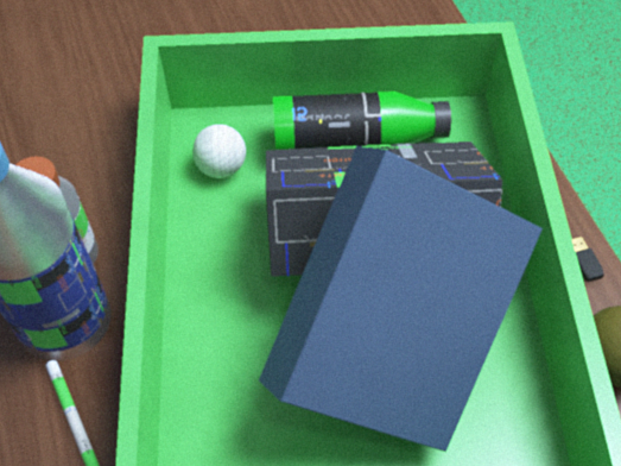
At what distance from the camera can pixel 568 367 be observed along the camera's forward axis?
1.768 ft

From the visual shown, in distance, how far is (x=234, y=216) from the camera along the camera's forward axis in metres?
0.657

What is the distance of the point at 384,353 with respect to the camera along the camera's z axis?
48.9 centimetres

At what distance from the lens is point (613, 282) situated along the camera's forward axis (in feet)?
2.050

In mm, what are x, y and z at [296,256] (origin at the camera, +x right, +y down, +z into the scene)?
(-10, 16, 561)

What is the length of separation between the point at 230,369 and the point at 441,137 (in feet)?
0.844

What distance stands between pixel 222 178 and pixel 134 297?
175 millimetres

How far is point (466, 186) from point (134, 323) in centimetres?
23.5

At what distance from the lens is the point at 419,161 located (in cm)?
59.0

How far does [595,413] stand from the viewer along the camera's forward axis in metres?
0.492

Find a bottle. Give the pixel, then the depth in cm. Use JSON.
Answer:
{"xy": [25, 251], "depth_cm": 48.1}

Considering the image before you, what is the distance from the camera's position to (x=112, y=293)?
2.037 feet

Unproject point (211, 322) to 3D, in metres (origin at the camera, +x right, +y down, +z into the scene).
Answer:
(-0.073, 0.066, 0.603)

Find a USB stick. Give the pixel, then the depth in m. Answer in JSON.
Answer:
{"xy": [587, 260], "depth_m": 0.626}

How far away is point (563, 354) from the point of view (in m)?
0.548
